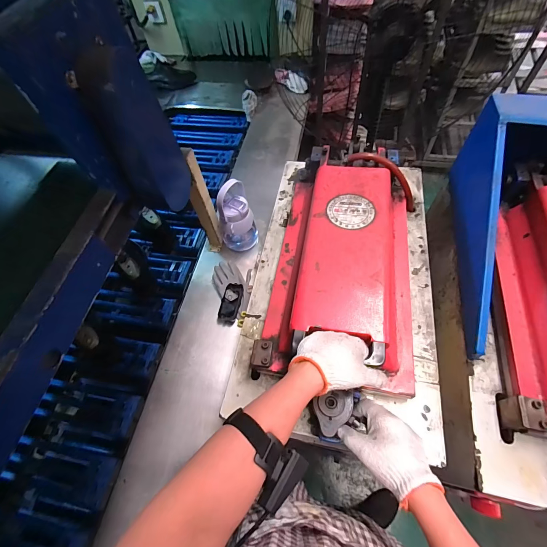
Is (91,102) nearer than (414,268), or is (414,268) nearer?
(91,102)

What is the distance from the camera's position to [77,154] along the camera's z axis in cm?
45.0

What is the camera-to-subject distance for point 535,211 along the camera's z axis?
1.995 feet

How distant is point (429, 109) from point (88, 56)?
2142mm

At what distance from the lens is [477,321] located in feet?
1.805

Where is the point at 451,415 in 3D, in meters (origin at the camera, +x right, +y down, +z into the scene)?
(0.355, 0.284, 0.582)

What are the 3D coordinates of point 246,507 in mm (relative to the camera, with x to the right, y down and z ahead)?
(-29, 251, 312)

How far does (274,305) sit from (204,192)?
372mm

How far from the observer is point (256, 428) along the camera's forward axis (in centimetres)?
34.0

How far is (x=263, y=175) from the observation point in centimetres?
109.1

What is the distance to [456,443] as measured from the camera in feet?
1.772

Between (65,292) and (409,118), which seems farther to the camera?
(409,118)

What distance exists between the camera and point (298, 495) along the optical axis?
59.5cm

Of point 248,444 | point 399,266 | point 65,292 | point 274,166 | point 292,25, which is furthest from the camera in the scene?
point 292,25

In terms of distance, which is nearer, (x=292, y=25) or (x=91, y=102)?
(x=91, y=102)

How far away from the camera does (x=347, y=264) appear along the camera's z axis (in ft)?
1.762

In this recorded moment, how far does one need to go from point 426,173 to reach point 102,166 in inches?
82.70

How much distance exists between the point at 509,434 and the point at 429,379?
13.8 cm

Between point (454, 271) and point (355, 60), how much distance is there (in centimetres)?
124.6

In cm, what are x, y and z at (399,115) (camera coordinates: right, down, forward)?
(84.6, -105.5, 195.4)

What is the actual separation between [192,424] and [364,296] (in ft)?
1.681

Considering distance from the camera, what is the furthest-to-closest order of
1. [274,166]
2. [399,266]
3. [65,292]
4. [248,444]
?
[274,166] → [399,266] → [65,292] → [248,444]

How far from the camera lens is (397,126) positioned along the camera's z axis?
2022mm
